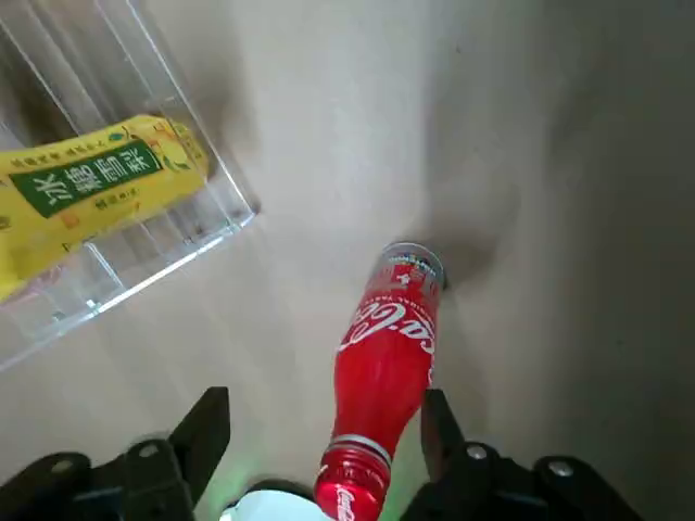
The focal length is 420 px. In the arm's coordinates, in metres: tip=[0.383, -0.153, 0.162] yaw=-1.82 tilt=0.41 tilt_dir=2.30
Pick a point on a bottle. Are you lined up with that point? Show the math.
Bottle: pixel (386, 347)
Going straight down, the gripper lands at: (396, 233)
Gap right in the image ≈ 0.013 m, after correcting for the viewing angle (in raw pixels, the point is left of the landing spot)
Gap up in the image ≈ -0.014 m
Image right, in the arm's axes = (cos(yaw), sin(yaw)) = (cos(-1.82), sin(-1.82)) = (-0.247, -0.969)
Image up, in the arm's axes = (-sin(yaw), cos(yaw)) = (0.969, -0.247)
Move = gap right × image right + gap up × image up = 0.013 × (-0.247, -0.969) + (-0.014) × (0.969, -0.247) = (-0.017, -0.009) m
Goal = tip + move = (0.383, -0.153) + (-0.017, -0.009) = (0.366, -0.162) m
Distance to move = √((-0.017)² + (-0.009)²) = 0.019 m
Lined up (within 0.02 m)? 0.019 < 0.02, so yes
